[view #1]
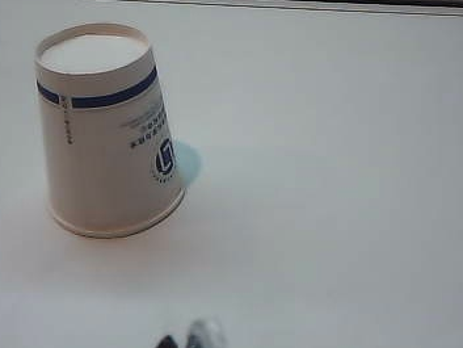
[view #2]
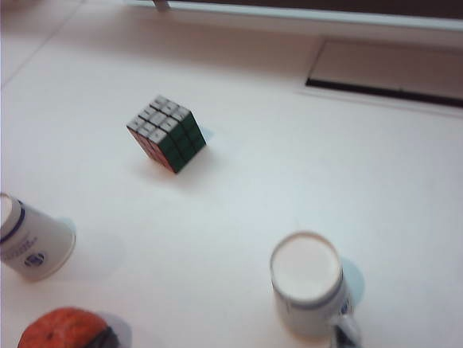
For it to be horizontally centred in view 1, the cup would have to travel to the right.
